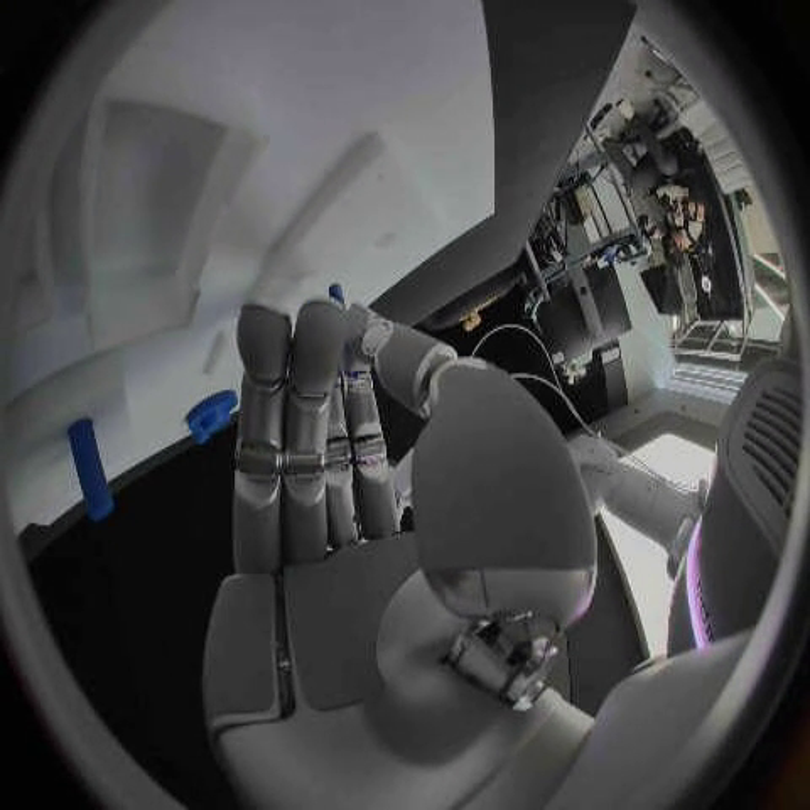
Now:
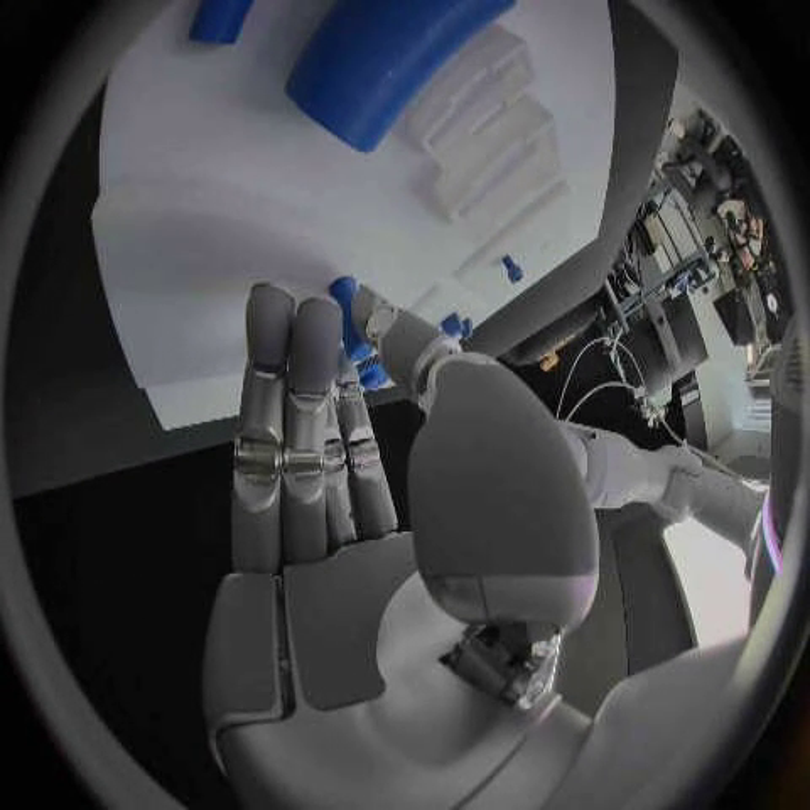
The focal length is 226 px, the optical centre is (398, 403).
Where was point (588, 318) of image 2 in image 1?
[509, 282]
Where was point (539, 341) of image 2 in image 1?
[459, 305]
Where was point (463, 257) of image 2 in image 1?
[236, 299]
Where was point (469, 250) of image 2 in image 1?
[239, 290]
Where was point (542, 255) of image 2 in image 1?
[395, 248]
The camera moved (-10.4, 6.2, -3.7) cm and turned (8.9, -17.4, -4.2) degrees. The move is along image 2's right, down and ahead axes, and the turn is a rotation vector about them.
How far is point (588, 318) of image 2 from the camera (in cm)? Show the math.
Same point in image 1: (509, 282)
Lens distortion: too large to triangulate
Estimated depth ~ 105.5 cm
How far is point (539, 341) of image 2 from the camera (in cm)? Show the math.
Same point in image 1: (459, 305)
Lens distortion: too large to triangulate
Estimated depth ~ 120.2 cm
